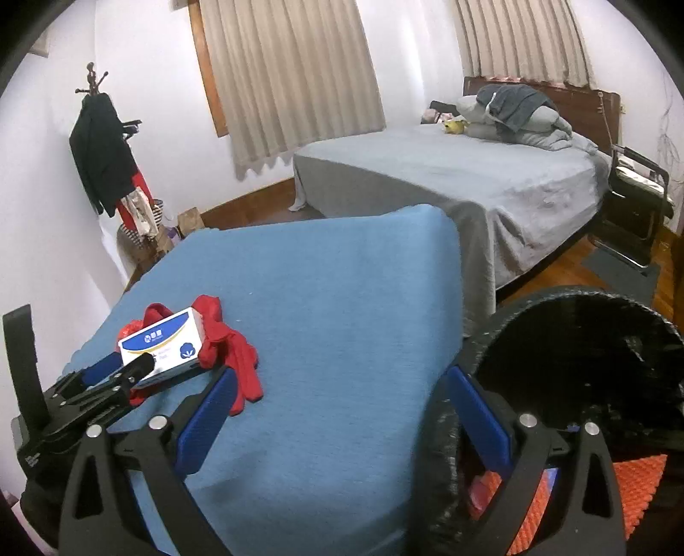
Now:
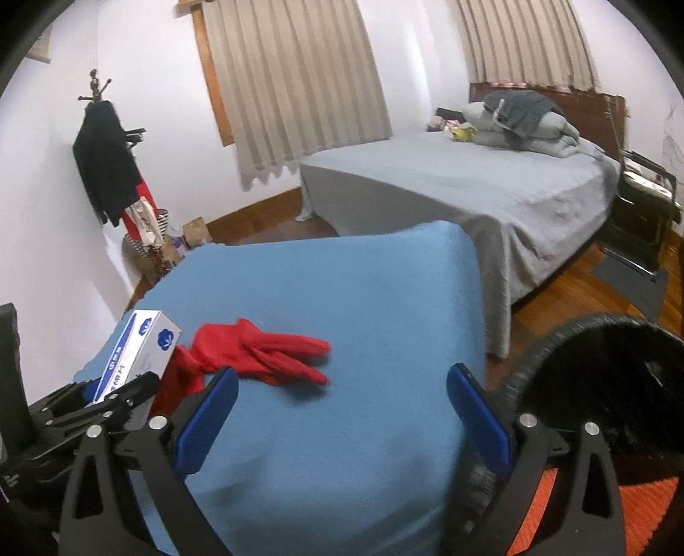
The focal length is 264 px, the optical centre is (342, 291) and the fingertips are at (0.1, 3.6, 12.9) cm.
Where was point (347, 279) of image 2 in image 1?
[329, 256]
